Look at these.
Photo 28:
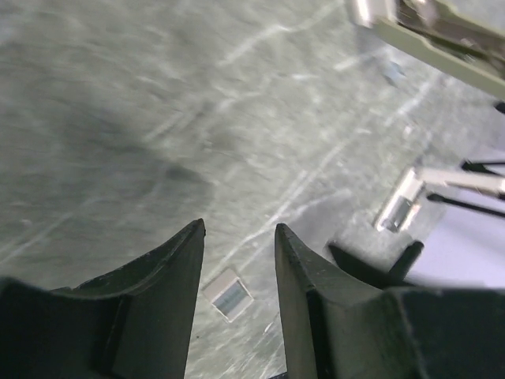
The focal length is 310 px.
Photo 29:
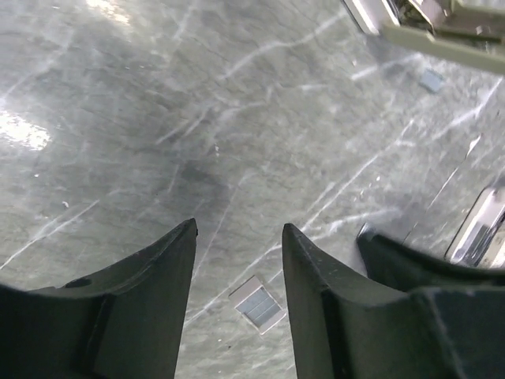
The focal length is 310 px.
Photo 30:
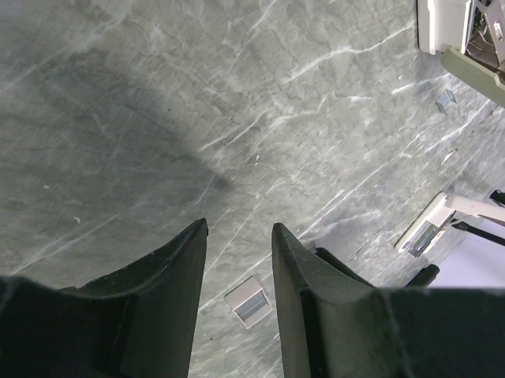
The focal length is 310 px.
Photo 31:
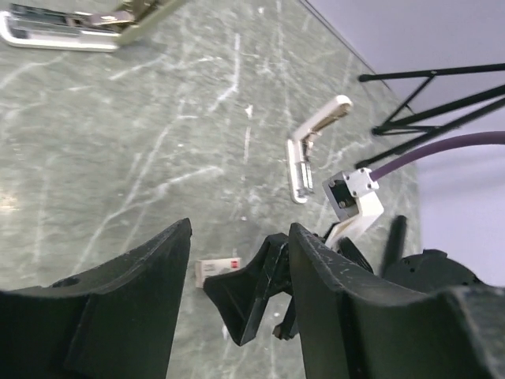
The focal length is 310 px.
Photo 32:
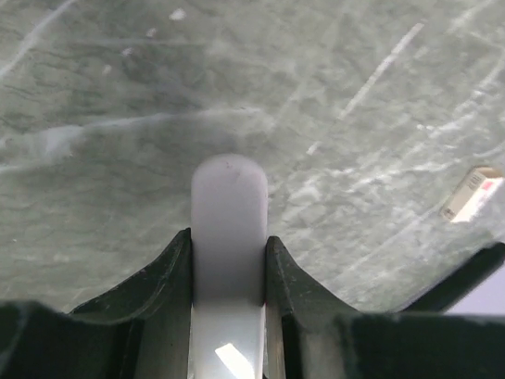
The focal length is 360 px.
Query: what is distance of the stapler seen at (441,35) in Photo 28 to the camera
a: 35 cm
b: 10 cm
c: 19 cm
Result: c
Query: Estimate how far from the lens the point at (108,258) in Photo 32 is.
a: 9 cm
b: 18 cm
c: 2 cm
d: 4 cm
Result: b
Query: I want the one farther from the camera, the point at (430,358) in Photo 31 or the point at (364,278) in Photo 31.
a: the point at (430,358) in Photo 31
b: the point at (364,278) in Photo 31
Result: b
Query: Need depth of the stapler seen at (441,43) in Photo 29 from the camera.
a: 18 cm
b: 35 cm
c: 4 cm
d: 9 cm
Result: a
